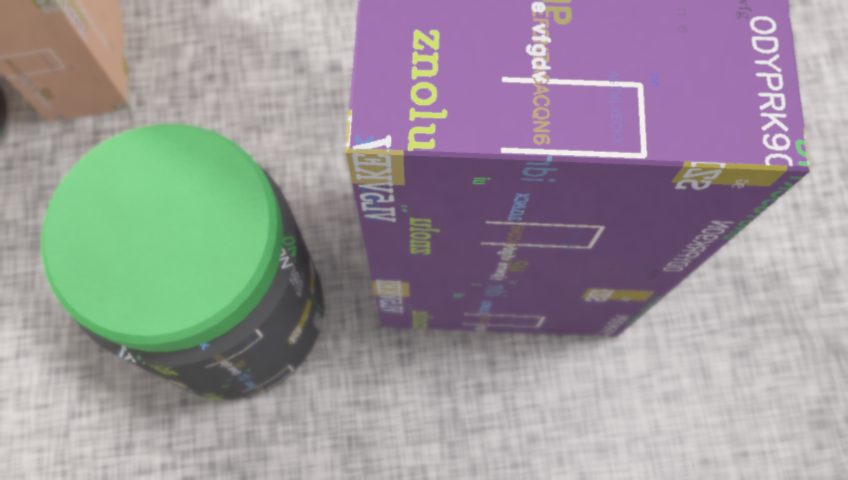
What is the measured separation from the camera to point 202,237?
22.6cm

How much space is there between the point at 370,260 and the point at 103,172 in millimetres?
83

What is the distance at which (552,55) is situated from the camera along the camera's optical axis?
0.17 m

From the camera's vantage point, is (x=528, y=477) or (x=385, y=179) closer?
(x=385, y=179)

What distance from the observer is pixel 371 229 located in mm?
209

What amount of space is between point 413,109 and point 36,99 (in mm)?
234

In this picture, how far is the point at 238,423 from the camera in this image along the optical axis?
31.0 centimetres

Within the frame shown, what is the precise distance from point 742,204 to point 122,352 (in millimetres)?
176

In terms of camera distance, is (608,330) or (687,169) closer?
(687,169)

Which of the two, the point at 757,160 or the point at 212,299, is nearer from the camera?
the point at 757,160

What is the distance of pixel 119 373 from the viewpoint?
1.038 feet

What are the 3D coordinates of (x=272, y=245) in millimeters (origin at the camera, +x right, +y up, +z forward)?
(-44, -2, 227)

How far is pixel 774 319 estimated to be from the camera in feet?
1.07

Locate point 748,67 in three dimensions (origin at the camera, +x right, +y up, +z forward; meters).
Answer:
(0.070, 0.037, 0.170)

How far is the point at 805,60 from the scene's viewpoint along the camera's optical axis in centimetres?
36.5

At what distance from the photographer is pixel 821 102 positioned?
0.36 metres

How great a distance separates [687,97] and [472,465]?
0.18 metres
